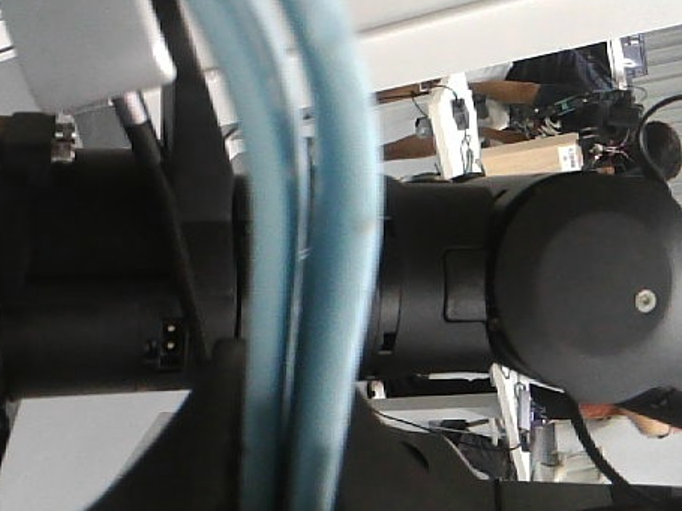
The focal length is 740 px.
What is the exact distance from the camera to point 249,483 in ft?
0.276

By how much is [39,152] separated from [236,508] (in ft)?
0.402

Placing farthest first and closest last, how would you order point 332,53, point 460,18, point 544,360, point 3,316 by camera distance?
point 460,18
point 544,360
point 3,316
point 332,53

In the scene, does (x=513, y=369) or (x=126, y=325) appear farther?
(x=513, y=369)

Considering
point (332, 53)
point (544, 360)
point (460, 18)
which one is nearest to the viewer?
point (332, 53)

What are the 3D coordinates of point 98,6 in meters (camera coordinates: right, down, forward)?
(-0.047, -0.048, 0.138)

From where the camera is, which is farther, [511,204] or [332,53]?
[511,204]

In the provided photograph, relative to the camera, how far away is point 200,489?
7.7cm

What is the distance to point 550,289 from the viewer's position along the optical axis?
20.8 centimetres

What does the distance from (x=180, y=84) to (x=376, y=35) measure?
1198 mm

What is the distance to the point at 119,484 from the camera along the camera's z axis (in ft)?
0.249

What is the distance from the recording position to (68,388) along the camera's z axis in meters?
0.181

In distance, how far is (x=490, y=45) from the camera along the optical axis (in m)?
1.298

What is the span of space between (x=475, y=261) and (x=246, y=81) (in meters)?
0.139

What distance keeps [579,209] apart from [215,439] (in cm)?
15.2

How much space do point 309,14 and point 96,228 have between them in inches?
4.67

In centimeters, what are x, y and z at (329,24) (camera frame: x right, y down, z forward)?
(-0.1, -2.3, 7.3)

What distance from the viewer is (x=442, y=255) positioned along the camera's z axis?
20.6 cm

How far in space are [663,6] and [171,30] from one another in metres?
1.245

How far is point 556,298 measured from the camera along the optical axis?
0.209 metres

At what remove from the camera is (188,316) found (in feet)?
0.580

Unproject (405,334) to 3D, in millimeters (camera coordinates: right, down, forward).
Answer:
(17, 22, 207)

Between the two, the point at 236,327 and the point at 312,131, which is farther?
the point at 236,327
